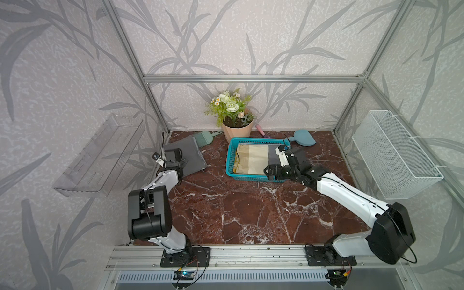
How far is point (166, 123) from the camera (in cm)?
120.9
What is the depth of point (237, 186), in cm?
96.9
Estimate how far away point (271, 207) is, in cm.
89.6
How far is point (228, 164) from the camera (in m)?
0.938
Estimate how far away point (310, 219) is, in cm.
85.6
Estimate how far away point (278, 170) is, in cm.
73.8
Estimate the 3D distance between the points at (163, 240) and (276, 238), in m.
0.499
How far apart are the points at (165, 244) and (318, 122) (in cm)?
112.4
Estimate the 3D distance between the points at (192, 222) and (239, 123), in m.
0.603
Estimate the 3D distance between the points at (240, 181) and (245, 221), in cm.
21.7
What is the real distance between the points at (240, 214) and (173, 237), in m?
0.373
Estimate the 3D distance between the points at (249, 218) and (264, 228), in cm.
8.4
